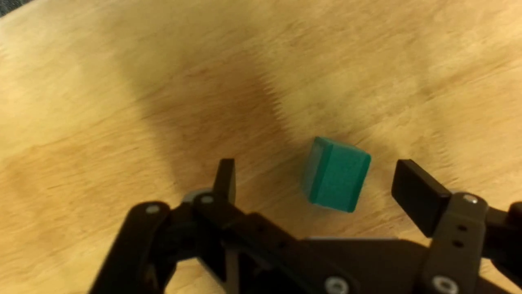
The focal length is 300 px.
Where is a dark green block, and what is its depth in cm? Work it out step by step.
Position in the image: (337, 164)
Endpoints: (326, 206), (344, 144)
Span in the image = √((344 - 326)² + (206 - 144)²) = 65 px
True span ≈ 3.4 cm
Depth = focal length × true span / span in the image = 300 × 3.4 / 65 = 15.7 cm
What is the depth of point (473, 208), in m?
0.110
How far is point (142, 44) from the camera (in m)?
0.179
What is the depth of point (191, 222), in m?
0.110
